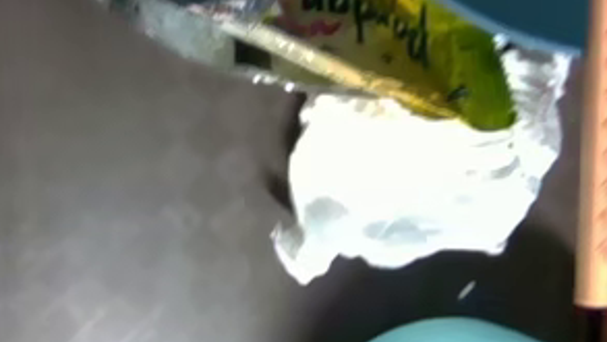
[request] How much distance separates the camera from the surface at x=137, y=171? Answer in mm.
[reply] 196 millimeters
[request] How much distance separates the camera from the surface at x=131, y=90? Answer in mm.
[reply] 189 millimeters
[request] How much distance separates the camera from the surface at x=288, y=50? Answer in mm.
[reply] 154 millimeters
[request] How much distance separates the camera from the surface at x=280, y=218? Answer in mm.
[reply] 213 millimeters
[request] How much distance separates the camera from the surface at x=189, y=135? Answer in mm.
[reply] 197 millimeters
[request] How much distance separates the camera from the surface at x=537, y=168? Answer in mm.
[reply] 206 millimeters
